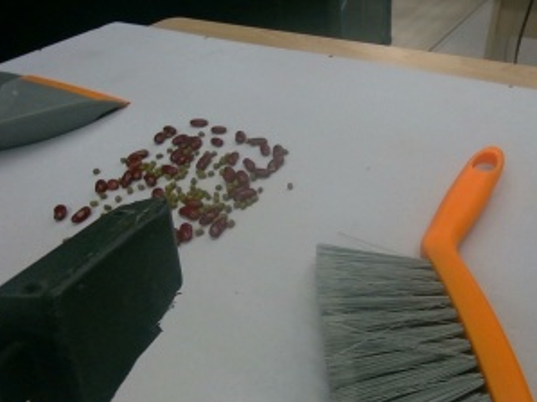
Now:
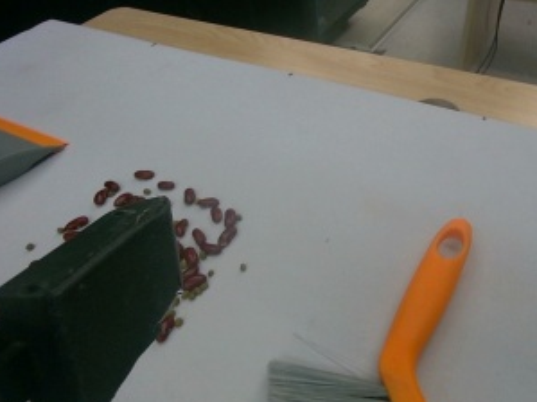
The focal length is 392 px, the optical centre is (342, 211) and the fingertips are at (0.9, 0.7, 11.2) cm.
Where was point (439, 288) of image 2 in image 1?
[476, 191]
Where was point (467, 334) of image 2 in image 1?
[504, 234]
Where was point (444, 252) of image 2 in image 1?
[479, 168]
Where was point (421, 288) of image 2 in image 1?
[459, 191]
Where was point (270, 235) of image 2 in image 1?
[314, 165]
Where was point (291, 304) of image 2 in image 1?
[336, 212]
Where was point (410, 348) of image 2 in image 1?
[452, 233]
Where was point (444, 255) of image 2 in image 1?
[480, 171]
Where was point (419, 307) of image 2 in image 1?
[458, 205]
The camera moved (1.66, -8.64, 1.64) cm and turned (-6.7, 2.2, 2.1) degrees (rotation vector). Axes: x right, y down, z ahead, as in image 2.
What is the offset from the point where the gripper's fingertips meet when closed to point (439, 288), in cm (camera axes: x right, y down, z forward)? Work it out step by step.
Match in image 1: (476, 191)
Lens distortion: small
Without the rotation = (476, 191) rotated by (6.7, -2.2, -2.1) degrees = (459, 140)
Parallax in y = 140 - 288 = -148 px
Pixels from centre = 140 - 211 = -71 px
Depth = (focal length * move down - pixels from centre * move ahead) / parallax = (392 * (-8.64) - (-71) * 1.64) / (-148) = (-3386.88 - (-116.44)) / (-148) = -3270.44 / (-148) = 22.1 cm
Right of the camera = (x - centre x) * depth / focal length = (439 - 342) * 22.1 / 392 = 5.5 cm
Down from the camera = (y - centre y) * depth / focal length = (288 - 211) * 22.1 / 392 = 4.3 cm
Offset = (right, down, depth) - fingertips = (5.5, 4.3, 22.1) - (0.9, 0.7, 11.2) = (4.6, 3.6, 10.9) cm
Between the fingers? no
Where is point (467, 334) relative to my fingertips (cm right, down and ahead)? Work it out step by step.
Match in image 1: (504, 234)
Lens distortion: small
Without the rotation = (504, 234) rotated by (6.7, -2.2, -2.1) degrees = (487, 183)
Parallax in y = 183 - 334 = -151 px
Pixels from centre = 183 - 211 = -28 px
Depth = (focal length * move down - pixels from centre * move ahead) / parallax = (392 * (-8.64) - (-28) * 1.64) / (-151) = (-3386.88 - (-45.92)) / (-151) = -3340.96 / (-151) = 22.1 cm
Right of the camera = (x - centre x) * depth / focal length = (467 - 342) * 22.1 / 392 = 7.0 cm
Down from the camera = (y - centre y) * depth / focal length = (334 - 211) * 22.1 / 392 = 6.9 cm
Offset = (right, down, depth) - fingertips = (7.0, 6.9, 22.1) - (0.9, 0.7, 11.2) = (6.1, 6.2, 10.9) cm
Between the fingers? no
